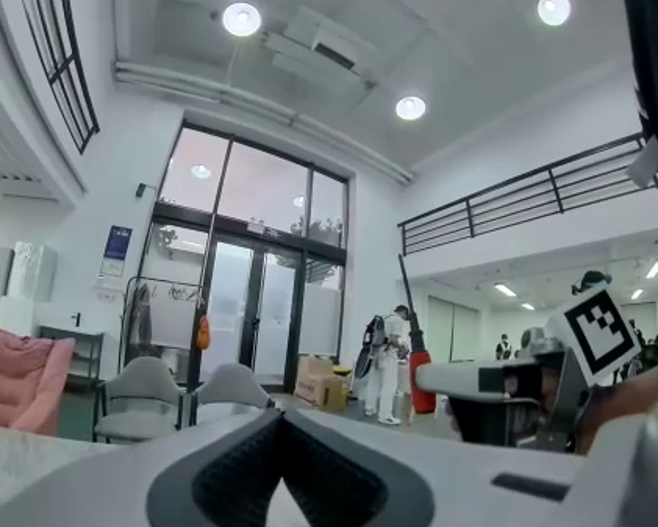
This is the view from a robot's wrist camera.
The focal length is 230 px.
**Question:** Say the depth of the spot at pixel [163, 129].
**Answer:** Approx. 296 cm.

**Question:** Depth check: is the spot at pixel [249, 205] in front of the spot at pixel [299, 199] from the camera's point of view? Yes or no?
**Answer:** Yes.

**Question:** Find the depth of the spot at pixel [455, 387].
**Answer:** Approx. 19 cm.

